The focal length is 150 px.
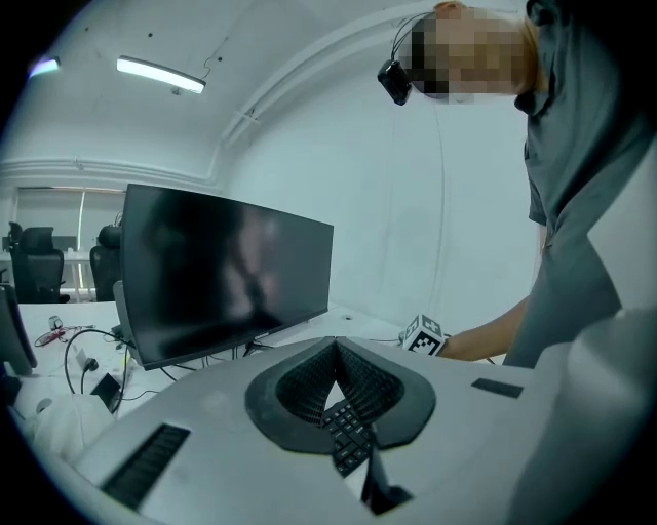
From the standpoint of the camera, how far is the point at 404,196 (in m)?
0.701

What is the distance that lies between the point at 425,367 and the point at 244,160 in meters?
2.741

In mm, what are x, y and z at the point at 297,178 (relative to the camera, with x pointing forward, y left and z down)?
(1196, 283, -702)

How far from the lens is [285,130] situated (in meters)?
1.328

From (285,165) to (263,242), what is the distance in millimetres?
1300

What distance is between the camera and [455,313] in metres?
0.570

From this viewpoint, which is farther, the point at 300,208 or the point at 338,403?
the point at 300,208

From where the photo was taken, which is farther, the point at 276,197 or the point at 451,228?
the point at 276,197

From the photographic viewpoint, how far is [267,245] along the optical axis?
1.214 ft

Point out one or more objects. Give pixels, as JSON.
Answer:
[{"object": "keyboard", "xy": [349, 432]}]

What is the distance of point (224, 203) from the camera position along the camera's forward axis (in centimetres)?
27.1

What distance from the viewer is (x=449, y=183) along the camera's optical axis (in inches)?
22.25

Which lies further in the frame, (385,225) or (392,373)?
(385,225)

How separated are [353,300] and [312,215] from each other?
2.158 feet

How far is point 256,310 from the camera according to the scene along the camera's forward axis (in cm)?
36.7

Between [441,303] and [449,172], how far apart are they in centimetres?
61.1

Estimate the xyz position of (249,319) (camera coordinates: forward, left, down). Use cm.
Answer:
(35.5, 20.6, 14.7)

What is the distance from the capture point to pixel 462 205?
539mm
